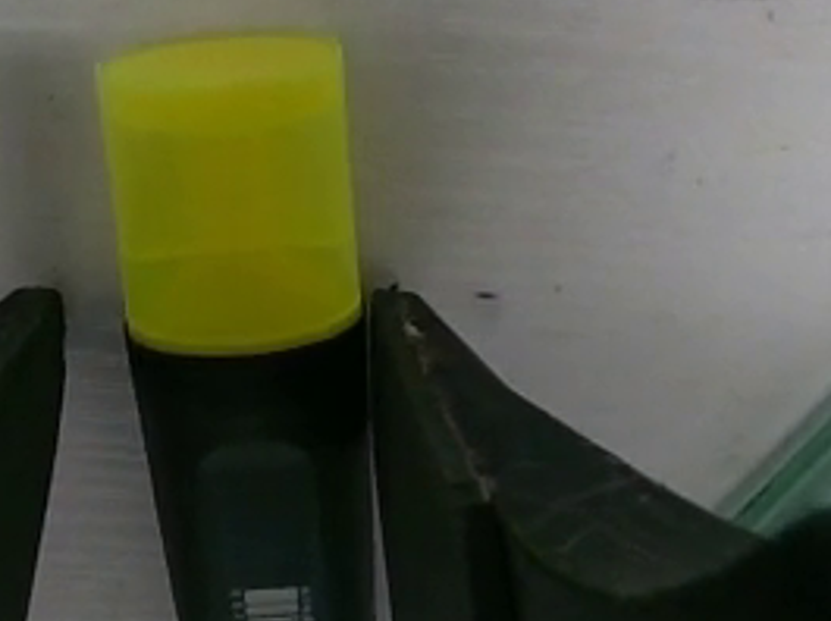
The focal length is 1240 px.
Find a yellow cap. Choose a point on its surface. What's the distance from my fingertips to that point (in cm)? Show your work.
Where the fingertips would meet: at (210, 314), depth: about 14.9 cm
Yellow cap: at (227, 130), depth: about 12.4 cm
Ahead = object depth - fingertip depth = 12.4 - 14.9 = -2.5 cm
Right of the fingertips: about 0.3 cm
Down from the fingertips: about -2.1 cm
Distance = sqrt(ahead^2 + right^2 + down^2) = sqrt((-2.5)^2 + 0.3^2 + (-2.1)^2) = 3.3 cm
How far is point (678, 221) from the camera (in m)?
0.147
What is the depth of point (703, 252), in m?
0.149
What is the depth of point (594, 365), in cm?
15.5
